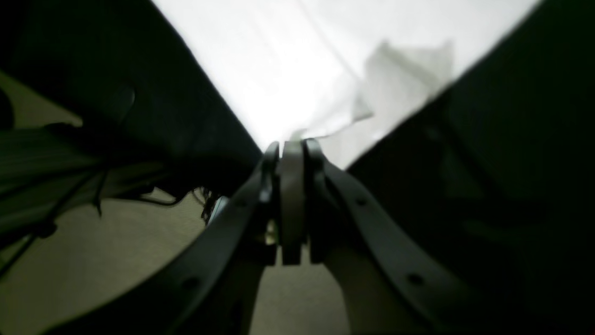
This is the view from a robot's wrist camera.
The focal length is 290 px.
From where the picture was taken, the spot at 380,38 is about 161 mm away.
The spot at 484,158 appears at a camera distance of 165 mm.
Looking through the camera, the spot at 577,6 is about 142 mm away.
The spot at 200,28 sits 177 mm from the camera.
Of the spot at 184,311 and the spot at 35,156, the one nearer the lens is the spot at 184,311.
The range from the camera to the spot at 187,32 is 179 mm.
